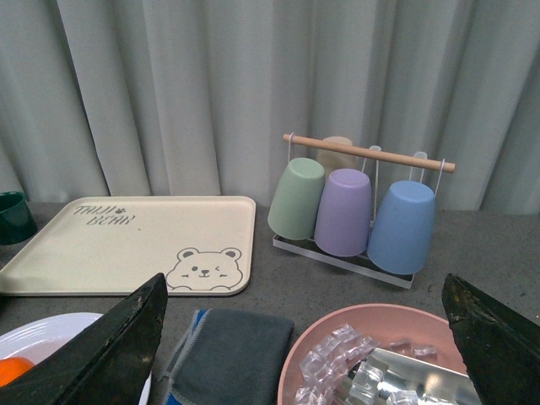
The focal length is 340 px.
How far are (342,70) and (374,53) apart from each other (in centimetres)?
5.5

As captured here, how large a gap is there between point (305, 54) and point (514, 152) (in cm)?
43.3

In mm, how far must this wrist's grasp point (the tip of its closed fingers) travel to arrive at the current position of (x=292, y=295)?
392

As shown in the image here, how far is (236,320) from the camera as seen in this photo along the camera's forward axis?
0.41 m

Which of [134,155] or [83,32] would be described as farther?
[134,155]

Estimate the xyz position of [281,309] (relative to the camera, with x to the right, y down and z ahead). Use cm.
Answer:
(1.5, 13.9, 45.6)

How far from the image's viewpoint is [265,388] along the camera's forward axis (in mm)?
342

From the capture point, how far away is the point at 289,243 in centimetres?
56.0

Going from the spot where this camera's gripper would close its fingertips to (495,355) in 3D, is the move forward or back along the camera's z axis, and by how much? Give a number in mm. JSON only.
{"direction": "back", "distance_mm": 21}

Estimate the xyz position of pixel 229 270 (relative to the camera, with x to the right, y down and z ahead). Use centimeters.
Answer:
(-6.4, 9.9, 52.0)

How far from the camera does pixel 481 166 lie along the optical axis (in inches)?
24.92

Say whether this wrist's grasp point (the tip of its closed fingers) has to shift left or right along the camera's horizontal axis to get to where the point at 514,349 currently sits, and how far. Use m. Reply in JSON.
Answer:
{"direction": "right", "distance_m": 0.047}

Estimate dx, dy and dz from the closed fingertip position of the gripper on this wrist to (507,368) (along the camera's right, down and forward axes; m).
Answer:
(0.047, 0.015, -0.024)

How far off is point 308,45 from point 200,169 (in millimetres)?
299

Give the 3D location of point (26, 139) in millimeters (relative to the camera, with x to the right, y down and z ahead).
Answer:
(-477, -131, 651)

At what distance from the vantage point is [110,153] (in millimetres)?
630

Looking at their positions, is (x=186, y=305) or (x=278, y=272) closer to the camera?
(x=186, y=305)

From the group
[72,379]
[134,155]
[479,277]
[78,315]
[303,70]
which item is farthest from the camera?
[134,155]

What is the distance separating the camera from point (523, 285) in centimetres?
49.3

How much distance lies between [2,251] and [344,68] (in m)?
0.67

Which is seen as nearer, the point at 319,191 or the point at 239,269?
the point at 319,191

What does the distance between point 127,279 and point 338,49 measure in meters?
0.50

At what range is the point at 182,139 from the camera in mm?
620

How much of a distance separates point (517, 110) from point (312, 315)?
0.52m

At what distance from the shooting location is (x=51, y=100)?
0.58 meters

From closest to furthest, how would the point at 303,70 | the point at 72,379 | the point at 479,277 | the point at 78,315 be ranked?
1. the point at 72,379
2. the point at 78,315
3. the point at 479,277
4. the point at 303,70

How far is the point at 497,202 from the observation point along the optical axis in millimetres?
681
